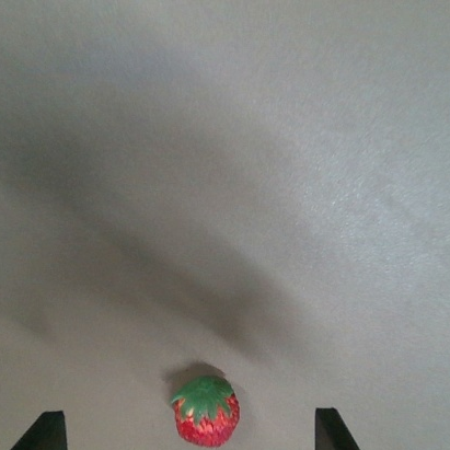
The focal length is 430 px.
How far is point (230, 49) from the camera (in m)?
0.171
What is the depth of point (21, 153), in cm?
18.8
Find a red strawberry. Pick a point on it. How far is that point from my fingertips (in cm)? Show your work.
Where the fingertips would meet: at (191, 418), depth ≈ 16.4 cm
Red strawberry: at (206, 404), depth ≈ 20.1 cm
Forward = object depth − fingertip depth = 20.1 − 16.4 = 3.7 cm
Right of the fingertips ≈ 0.5 cm
Down from the fingertips ≈ 0.7 cm
Total distance = √(forward² + right² + down²) = √(3.7² + 0.5² + 0.7²) = 3.8 cm
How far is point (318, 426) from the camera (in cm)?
14.1
